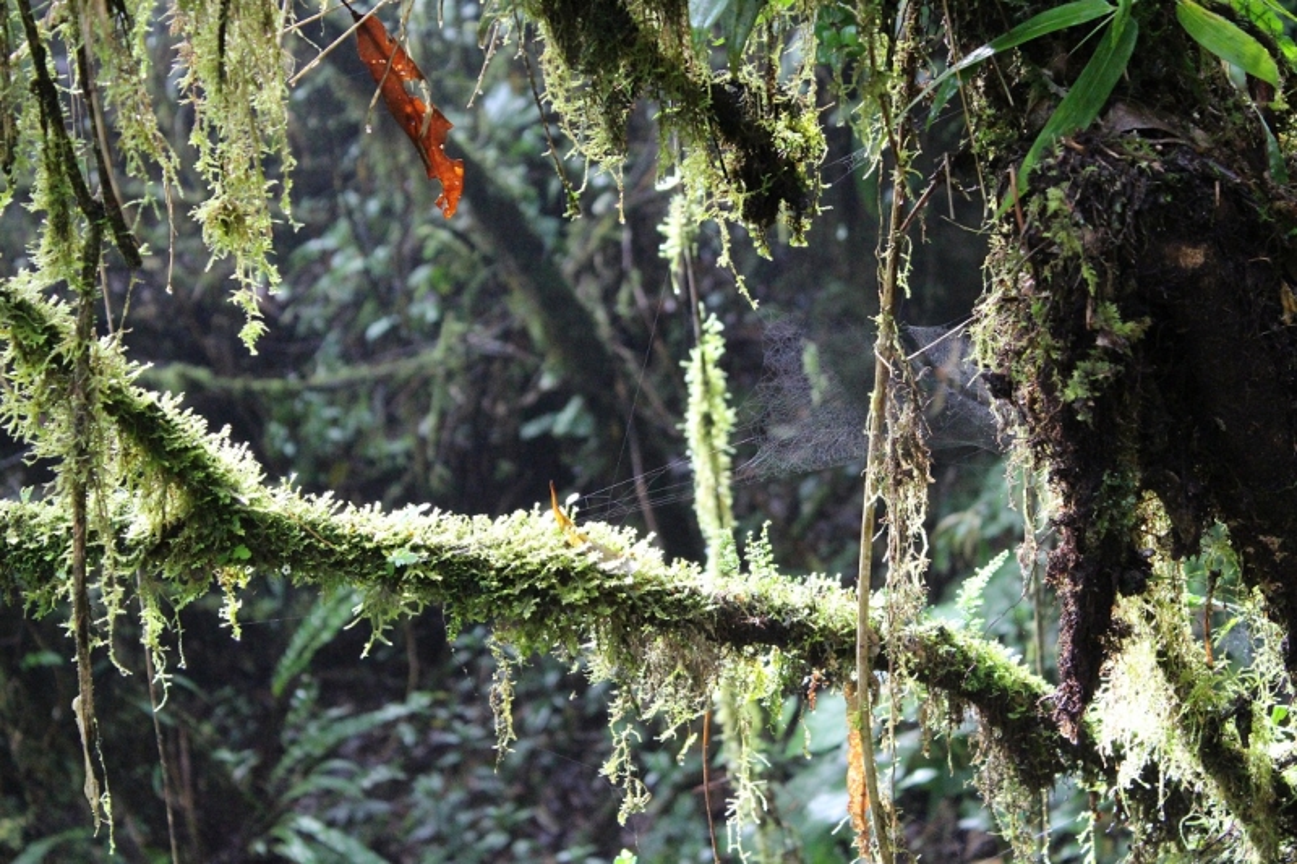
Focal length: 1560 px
Query: Give me the depth of the point at (973,162). Round it.
Result: About 104 cm.
Query: Tell me the distance from the viewpoint to the green leaf @ (1085,93). Round it.
Result: About 93 cm.
Query: Compute the depth of the dry stick @ (78,508) in camera coordinates. Round it.
Result: About 104 cm.
Query: Need depth of the point at (232,46) from the camera. Round it.
Result: About 107 cm.
Query: Which one is farther, camera-wise: the point at (1061,209) or the point at (373,568)?
Result: The point at (373,568).
